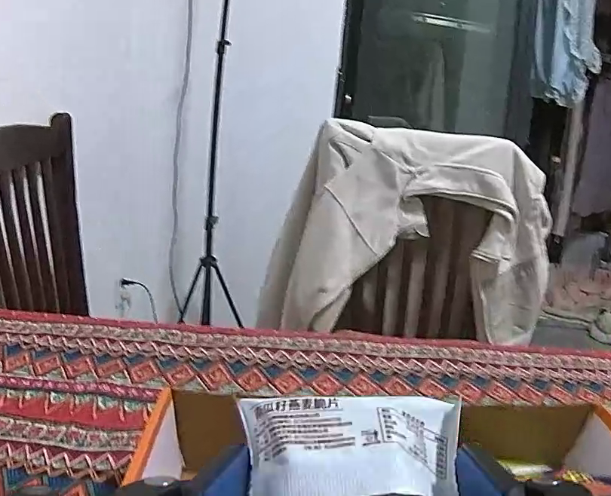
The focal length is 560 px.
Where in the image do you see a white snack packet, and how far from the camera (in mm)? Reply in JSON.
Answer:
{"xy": [347, 442], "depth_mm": 133}

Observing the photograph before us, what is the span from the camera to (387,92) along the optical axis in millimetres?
1977

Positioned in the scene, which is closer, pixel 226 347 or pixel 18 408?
pixel 18 408

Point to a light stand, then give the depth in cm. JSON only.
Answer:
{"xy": [211, 194], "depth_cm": 180.0}

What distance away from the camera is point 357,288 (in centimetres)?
121.9

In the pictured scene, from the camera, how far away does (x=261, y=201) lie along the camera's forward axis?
1862 millimetres

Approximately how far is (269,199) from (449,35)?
90.2 cm

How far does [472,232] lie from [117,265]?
35.75 inches

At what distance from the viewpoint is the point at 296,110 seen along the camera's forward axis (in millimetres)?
1830

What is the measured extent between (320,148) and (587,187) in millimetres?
2571

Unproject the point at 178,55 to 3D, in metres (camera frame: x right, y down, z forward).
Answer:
(-0.395, -0.598, 1.641)

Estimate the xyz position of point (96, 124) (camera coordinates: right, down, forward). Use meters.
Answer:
(-0.489, -0.297, 1.243)

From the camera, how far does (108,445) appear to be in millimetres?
408

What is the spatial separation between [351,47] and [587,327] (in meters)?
1.966

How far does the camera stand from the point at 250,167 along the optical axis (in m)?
1.826

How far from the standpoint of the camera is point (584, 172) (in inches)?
120.11

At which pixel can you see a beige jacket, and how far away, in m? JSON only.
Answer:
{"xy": [407, 231], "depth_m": 1.168}

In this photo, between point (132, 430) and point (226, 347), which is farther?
point (226, 347)

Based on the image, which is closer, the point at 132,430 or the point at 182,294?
the point at 132,430

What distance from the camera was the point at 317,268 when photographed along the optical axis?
1.149 meters

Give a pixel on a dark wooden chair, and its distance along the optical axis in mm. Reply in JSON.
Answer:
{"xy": [15, 224], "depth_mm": 898}
